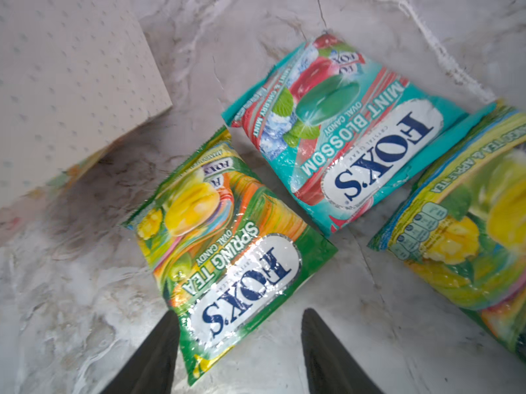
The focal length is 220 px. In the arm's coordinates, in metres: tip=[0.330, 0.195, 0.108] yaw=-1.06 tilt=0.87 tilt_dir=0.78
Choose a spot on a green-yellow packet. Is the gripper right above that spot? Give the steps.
Green-yellow packet: at (224, 245)
Going straight down, the gripper lands at: (268, 306)
Error right in the image ≈ -0.032 m
Error up in the image ≈ 0.041 m
Image right, in the arm's axes = (cos(yaw), sin(yaw)) = (cos(-1.06), sin(-1.06)) = (0.489, -0.872)
Image up, in the arm's axes = (-sin(yaw), cos(yaw)) = (0.872, 0.489)
Move = error right × image right + error up × image up = -0.032 × (0.489, -0.872) + 0.041 × (0.872, 0.489) = (0.020, 0.048) m
Target = tip + move = (0.330, 0.195) + (0.020, 0.048) = (0.350, 0.243) m
Distance to move = √(0.020² + 0.048²) = 0.052 m
Lined up (within 0.02 m)? 0.052 ≥ 0.02, so no
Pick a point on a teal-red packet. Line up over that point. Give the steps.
Teal-red packet: at (339, 137)
Going straight down, the gripper lands at: (268, 306)
Error right in the image ≈ 0.063 m
Error up in the image ≈ 0.112 m
Image right, in the arm's axes = (cos(yaw), sin(yaw)) = (cos(-1.06), sin(-1.06)) = (0.489, -0.872)
Image up, in the arm's axes = (-sin(yaw), cos(yaw)) = (0.872, 0.489)
Move = error right × image right + error up × image up = 0.063 × (0.489, -0.872) + 0.112 × (0.872, 0.489) = (0.128, 0.000) m
Target = tip + move = (0.330, 0.195) + (0.128, 0.000) = (0.458, 0.195) m
Distance to move = √(0.128² + 0.000²) = 0.128 m
Lined up before moving (within 0.02 m)? 0.128 ≥ 0.02, so no
